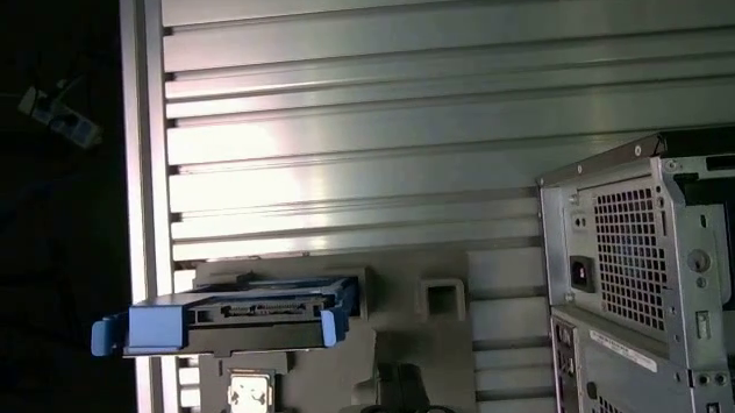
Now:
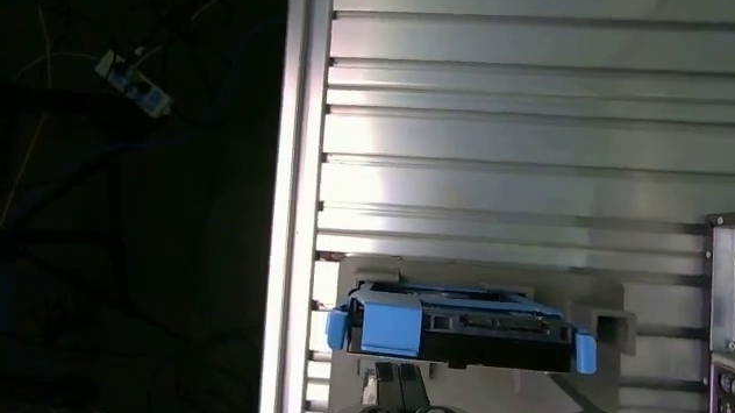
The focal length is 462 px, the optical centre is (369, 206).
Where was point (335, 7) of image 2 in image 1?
[166, 23]
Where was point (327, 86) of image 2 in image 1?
[166, 101]
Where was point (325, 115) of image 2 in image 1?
[167, 129]
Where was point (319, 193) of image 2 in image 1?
[169, 205]
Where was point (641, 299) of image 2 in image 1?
[487, 265]
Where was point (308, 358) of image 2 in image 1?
[180, 367]
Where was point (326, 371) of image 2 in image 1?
[195, 376]
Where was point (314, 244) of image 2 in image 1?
[171, 255]
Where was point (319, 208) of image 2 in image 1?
[173, 220]
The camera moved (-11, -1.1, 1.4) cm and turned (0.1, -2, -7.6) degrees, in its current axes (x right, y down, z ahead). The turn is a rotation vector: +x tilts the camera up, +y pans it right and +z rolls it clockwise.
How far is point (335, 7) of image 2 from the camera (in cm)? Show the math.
Same point in image 1: (166, 23)
Lens distortion: small
With the camera's turn undone = (166, 23) rotated by (-0.1, 2, 7.6) degrees = (210, 3)
Disparity in x = 210 - 335 = -125 px
Pixels from centre = 210 - 369 = -159 px
Depth = (focal length · move right - pixels from centre · move ahead) / disparity = (462 · (-11) - (-159) · 1.4) / (-125) = (-5082 - (-222.6)) / (-125) = -4859.4 / (-125) = 38.9 cm
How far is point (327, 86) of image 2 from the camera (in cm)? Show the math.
Same point in image 1: (166, 101)
Lens distortion: small
With the camera's turn undone = (166, 101) rotated by (-0.1, 2, 7.6) degrees = (200, 79)
Disparity in x = 200 - 327 = -127 px
Pixels from centre = 200 - 369 = -169 px
Depth = (focal length · move right - pixels from centre · move ahead) / disparity = (462 · (-11) - (-169) · 1.4) / (-127) = (-5082 - (-236.6)) / (-127) = -4845.4 / (-127) = 38.2 cm
